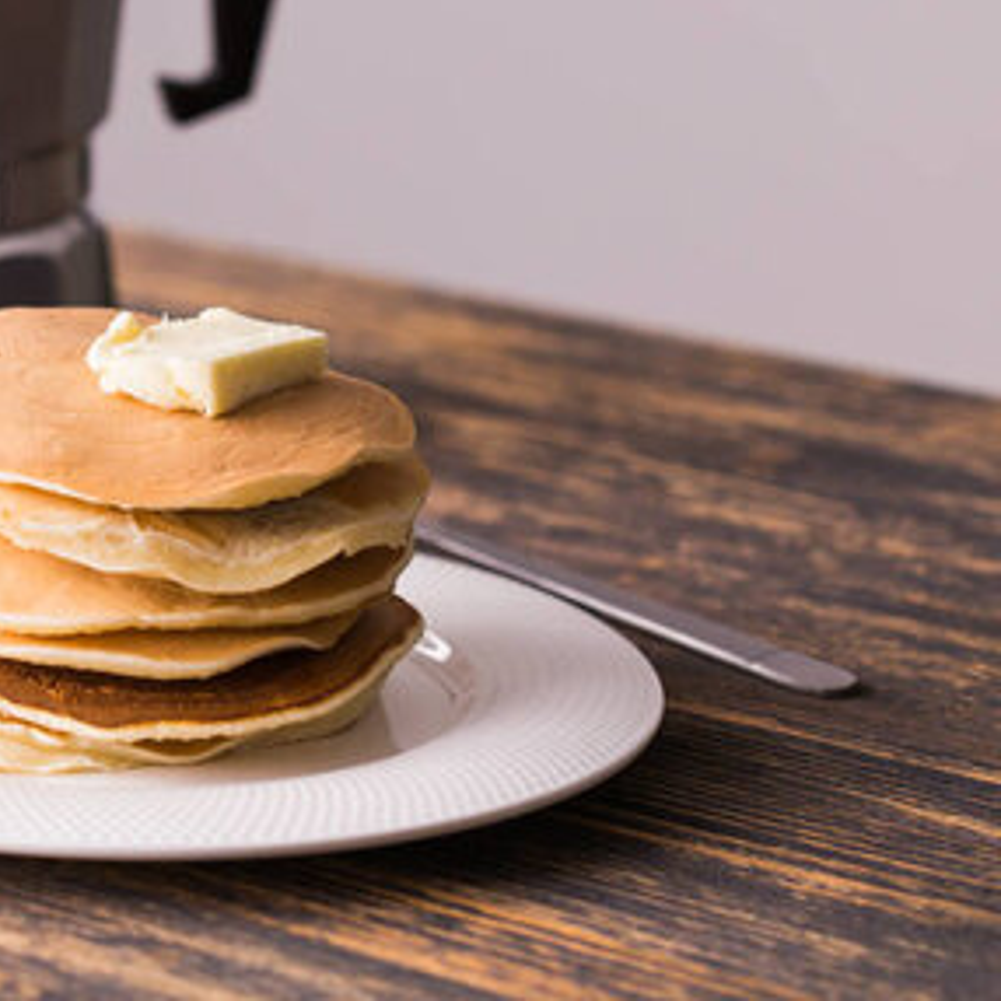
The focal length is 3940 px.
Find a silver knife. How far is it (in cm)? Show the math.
Location: (645, 614)
Endpoints: (418, 530), (852, 687)
Size in pixels = √((852 − 418)² + (687 − 530)²) = 462 px
Actual size ≈ 9.8 cm
Depth = focal length × actual size / size in pixels = 3940 × 9.8 / 462 = 83.6 cm
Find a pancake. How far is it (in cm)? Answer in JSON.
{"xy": [138, 698], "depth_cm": 74.3}
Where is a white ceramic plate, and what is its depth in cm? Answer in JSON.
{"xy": [362, 785], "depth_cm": 72.9}
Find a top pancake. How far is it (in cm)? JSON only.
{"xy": [110, 435], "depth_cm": 74.1}
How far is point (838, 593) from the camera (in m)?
0.88
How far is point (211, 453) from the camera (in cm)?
73.5
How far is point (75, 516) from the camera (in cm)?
73.2
